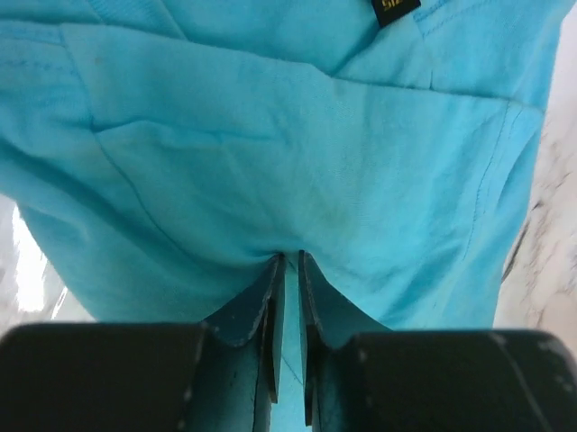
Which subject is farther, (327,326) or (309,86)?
(309,86)

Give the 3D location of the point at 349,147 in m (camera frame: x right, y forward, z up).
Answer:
(0.022, 0.137, 0.027)

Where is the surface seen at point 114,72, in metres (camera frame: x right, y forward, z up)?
(-0.053, 0.103, 0.043)

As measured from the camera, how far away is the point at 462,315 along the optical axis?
0.222m

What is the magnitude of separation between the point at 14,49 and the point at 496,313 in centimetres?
28.8

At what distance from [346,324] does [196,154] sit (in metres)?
0.074

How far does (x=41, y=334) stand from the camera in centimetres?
3.3

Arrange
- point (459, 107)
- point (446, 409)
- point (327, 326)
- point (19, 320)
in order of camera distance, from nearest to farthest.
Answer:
point (446, 409) → point (327, 326) → point (19, 320) → point (459, 107)

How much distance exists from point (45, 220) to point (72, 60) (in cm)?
4.9

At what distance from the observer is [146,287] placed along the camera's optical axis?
0.417ft

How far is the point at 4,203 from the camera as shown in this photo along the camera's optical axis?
107 mm

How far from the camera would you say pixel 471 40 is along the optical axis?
0.474 feet

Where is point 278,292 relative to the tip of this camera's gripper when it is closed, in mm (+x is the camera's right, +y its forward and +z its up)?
(-4, -29, -7)

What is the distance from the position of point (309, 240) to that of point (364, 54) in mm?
74

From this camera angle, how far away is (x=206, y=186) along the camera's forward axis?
0.123 meters

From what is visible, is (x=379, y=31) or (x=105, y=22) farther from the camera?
(x=379, y=31)

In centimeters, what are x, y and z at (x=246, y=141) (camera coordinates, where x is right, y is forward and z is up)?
(-1.6, 12.1, 2.6)

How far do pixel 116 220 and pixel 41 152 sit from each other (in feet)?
0.096

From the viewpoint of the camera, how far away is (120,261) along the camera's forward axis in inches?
4.73

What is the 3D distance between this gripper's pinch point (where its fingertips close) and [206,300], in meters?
0.037

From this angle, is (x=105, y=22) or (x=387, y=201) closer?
(x=105, y=22)

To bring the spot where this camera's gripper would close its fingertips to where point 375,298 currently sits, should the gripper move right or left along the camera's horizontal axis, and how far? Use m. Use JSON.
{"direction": "right", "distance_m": 0.043}

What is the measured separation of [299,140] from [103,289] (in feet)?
0.284

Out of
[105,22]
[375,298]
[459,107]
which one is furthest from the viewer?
[375,298]

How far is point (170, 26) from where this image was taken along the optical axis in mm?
103

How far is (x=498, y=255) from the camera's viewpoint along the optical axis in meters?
0.207

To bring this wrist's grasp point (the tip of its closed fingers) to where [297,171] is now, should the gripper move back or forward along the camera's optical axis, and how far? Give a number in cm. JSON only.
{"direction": "back", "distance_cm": 1.9}
